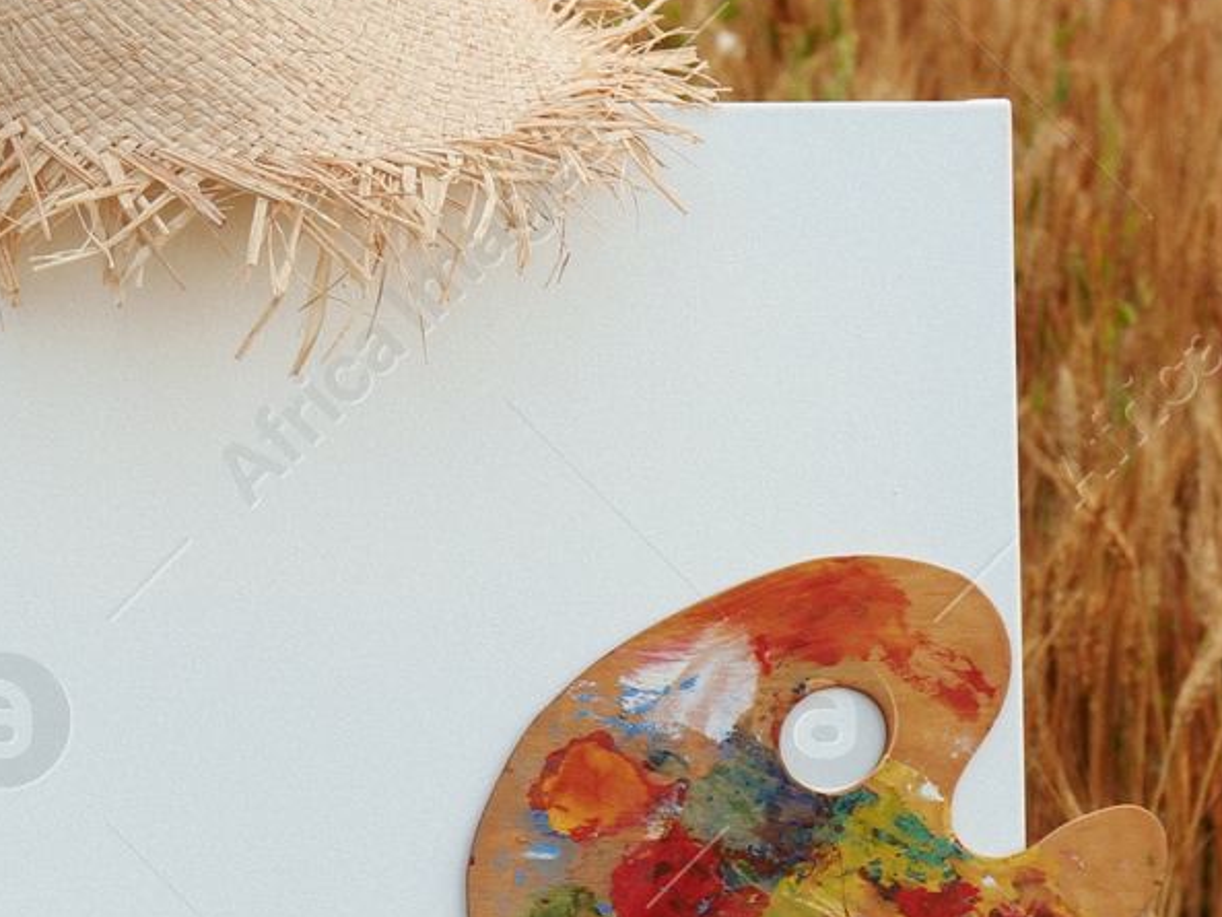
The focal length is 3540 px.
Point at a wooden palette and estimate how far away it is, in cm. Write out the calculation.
Location: (790, 874)
Edge pixels: (474, 860), (1167, 866)
Size in pixels = √((1167 - 474)² + (866 - 860)²) = 693 px
Real size ≈ 32.6 cm
Depth = focal length × real size / size in pixels = 3540 × 32.6 / 693 = 166.5 cm
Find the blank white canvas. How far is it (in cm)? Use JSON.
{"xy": [153, 590], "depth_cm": 161.4}
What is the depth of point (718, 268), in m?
1.67
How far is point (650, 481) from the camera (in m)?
1.67
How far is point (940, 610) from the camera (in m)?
1.69
